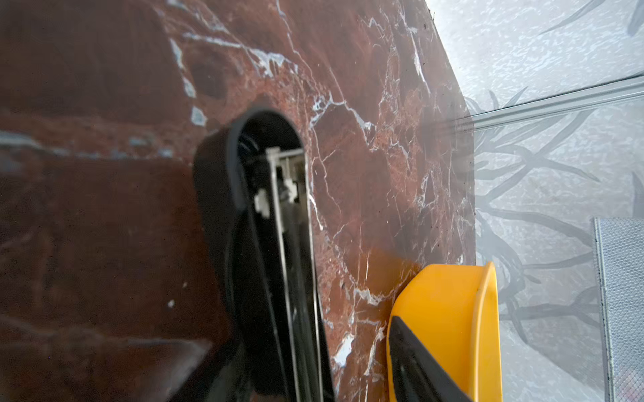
the yellow tray at pixel (447, 314) depth (cm)	16
which farther point (549, 230) or point (152, 375)	point (549, 230)
straight-line distance point (549, 230) to the yellow tray at pixel (447, 314) (cm)	59
